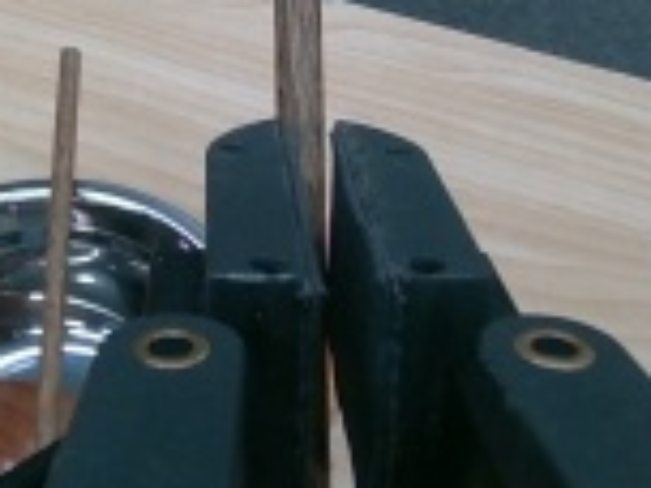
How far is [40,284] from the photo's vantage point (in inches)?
11.36

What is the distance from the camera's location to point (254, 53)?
1.300 feet

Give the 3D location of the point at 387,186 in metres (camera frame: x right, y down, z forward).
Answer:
(0.006, -0.006, 0.091)

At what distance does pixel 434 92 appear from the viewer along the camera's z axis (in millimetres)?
386

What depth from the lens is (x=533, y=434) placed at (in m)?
0.065

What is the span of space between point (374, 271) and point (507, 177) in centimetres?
28.8

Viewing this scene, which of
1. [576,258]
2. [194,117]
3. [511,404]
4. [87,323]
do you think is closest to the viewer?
[511,404]

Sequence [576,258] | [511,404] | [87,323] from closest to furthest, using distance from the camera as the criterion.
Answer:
[511,404] < [87,323] < [576,258]

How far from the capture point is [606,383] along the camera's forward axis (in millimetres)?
70

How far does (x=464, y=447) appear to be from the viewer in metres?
0.080

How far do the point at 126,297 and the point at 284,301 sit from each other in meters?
0.213

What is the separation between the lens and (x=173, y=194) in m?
0.347

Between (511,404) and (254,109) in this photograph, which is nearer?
(511,404)

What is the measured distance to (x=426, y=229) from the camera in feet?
0.276

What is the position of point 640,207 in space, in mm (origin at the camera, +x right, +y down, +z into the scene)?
(114, -14, 354)

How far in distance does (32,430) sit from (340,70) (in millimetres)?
205

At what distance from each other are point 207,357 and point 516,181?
30.1 centimetres

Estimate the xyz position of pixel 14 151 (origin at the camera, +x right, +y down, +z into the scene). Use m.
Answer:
(-0.123, -0.036, 0.357)

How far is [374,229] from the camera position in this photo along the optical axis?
0.084 metres

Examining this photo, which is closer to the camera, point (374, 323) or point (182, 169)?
point (374, 323)

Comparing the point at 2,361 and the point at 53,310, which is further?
the point at 2,361

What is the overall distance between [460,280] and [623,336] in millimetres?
257

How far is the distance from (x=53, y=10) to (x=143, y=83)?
67 mm
